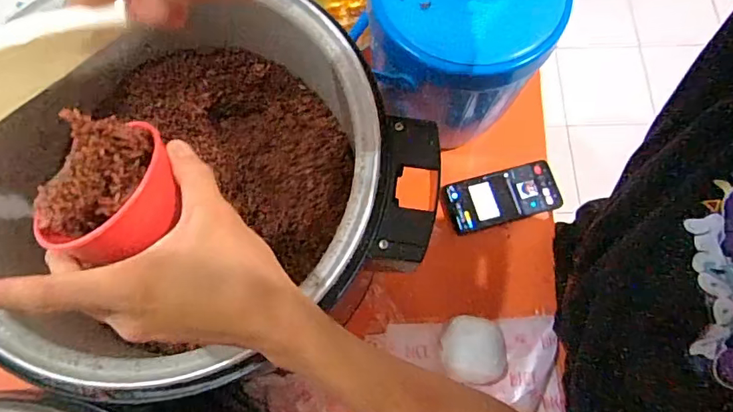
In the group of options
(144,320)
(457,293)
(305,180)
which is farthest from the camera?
(457,293)

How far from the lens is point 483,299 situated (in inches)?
27.44

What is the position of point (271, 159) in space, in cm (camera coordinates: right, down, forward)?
(-10.9, -5.3, 56.7)

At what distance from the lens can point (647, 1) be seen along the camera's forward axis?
1876 millimetres

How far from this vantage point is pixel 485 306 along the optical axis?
69.4 cm

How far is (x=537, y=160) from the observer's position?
29.20 inches

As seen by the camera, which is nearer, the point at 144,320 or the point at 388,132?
the point at 144,320

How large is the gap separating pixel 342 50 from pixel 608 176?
1.47 metres

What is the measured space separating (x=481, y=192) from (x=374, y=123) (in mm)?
373

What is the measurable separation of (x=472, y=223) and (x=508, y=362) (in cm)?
19.6

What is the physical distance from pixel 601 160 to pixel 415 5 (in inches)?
53.15

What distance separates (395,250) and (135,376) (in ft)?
0.67

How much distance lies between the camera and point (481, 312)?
690 mm

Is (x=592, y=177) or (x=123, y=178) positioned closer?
(x=123, y=178)

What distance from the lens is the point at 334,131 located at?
51.4cm

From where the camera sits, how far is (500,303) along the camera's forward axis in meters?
0.69

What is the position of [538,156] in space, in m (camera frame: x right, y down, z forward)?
(0.257, -0.073, 0.742)

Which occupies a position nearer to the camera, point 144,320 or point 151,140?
point 144,320

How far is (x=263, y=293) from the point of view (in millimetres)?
276

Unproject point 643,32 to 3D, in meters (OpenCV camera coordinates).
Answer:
(1.041, -0.652, 1.864)

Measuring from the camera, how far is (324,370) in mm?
286

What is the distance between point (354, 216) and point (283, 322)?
119 mm

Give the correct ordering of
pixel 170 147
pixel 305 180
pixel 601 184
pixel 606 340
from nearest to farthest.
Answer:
pixel 170 147 → pixel 606 340 → pixel 305 180 → pixel 601 184
